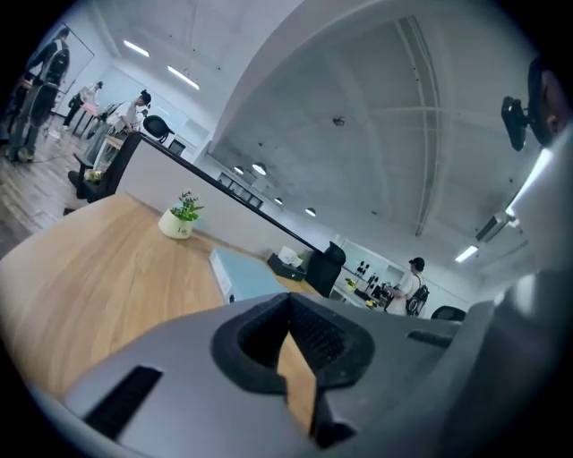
Tell me how far into the scene the blue binder at column 243, row 273 sits, measured from the camera. Use metres. A rough figure will do. Answer in JSON. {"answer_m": 0.4}
What is the true 3D distance from the blue binder at column 243, row 273 to the spot at pixel column 370, row 238? Use metres. A rough figure will do. Answer in JSON. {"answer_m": 6.0}
What's the distance to the spot at pixel column 370, row 238 from the camera position? Use metres. A rough figure will do. Answer in JSON. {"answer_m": 5.2}
So how far away from us is the spot at pixel column 252, row 280 in this picture? Use metres. A rough figure will do. Answer in JSON. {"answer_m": 0.4}
